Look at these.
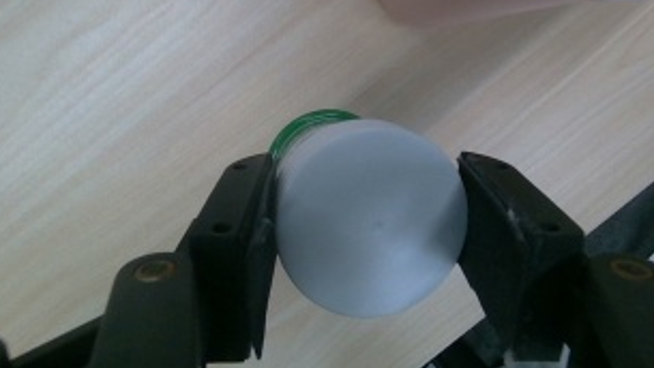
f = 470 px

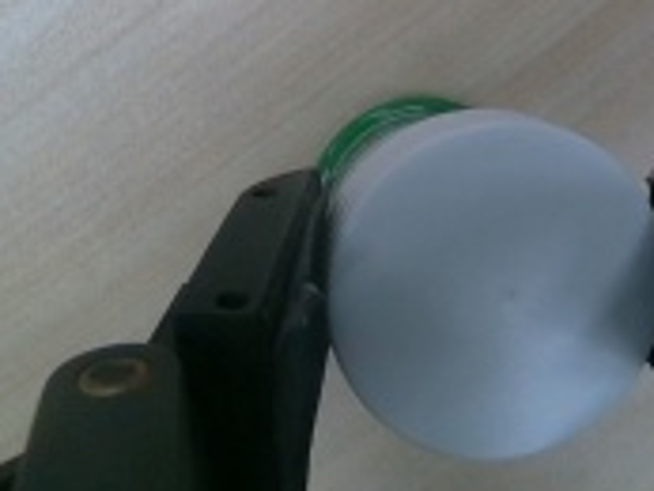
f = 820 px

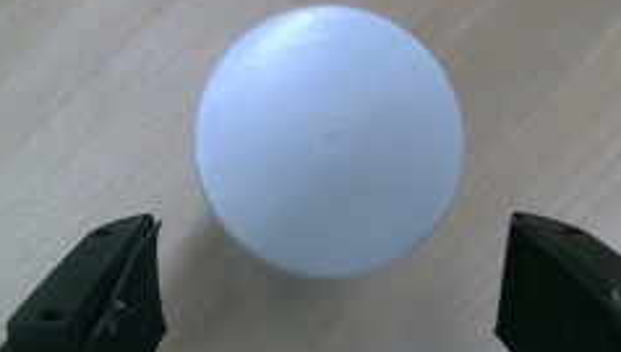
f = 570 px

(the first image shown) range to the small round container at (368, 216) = 9 cm
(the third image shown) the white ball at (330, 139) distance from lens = 8 cm
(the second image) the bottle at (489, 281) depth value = 9 cm
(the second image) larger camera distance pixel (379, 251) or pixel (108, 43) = Pixel (108, 43)
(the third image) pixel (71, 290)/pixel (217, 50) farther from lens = Pixel (217, 50)
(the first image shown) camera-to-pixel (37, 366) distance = 6 cm
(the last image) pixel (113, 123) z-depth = 13 cm
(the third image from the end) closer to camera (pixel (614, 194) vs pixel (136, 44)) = Pixel (136, 44)
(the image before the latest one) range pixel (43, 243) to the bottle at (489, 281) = 8 cm
